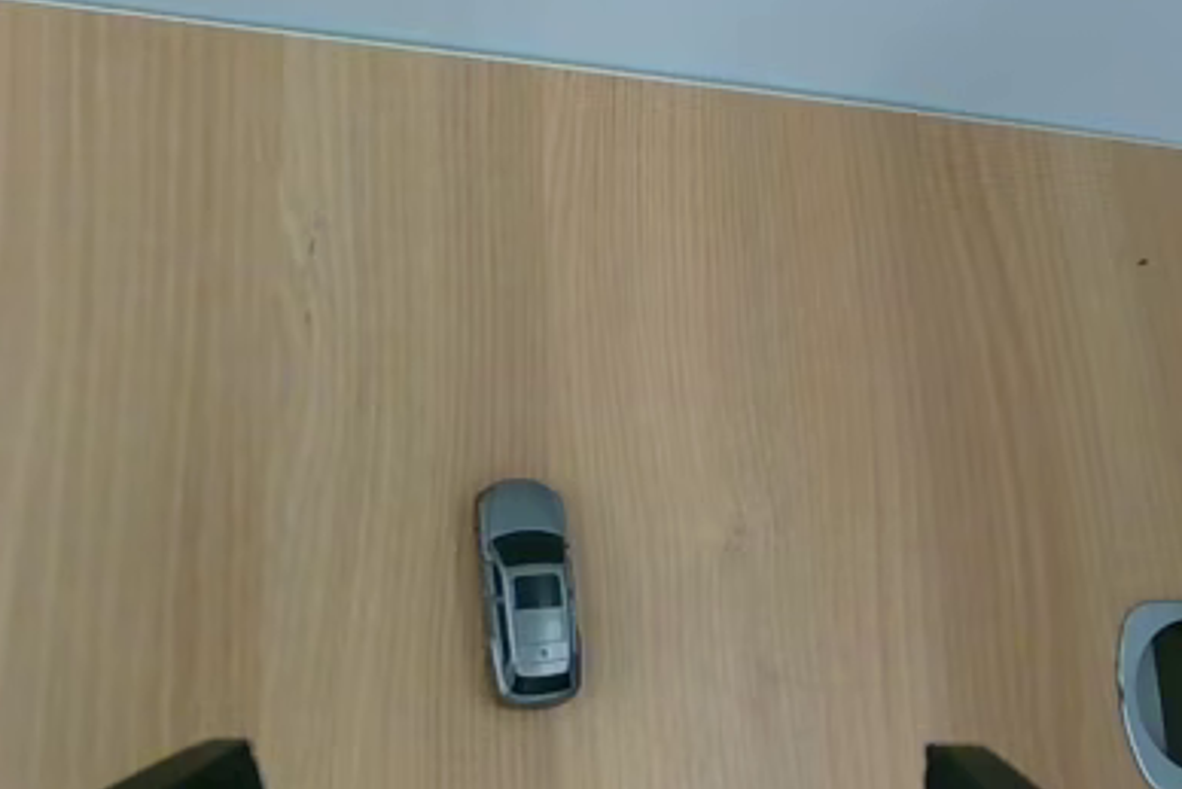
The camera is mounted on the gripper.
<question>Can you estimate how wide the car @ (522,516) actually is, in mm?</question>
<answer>26 millimeters</answer>
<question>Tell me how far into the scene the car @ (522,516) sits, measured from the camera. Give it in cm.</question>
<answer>34.9 centimeters</answer>
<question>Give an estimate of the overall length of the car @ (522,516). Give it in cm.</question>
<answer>6.7 centimeters</answer>
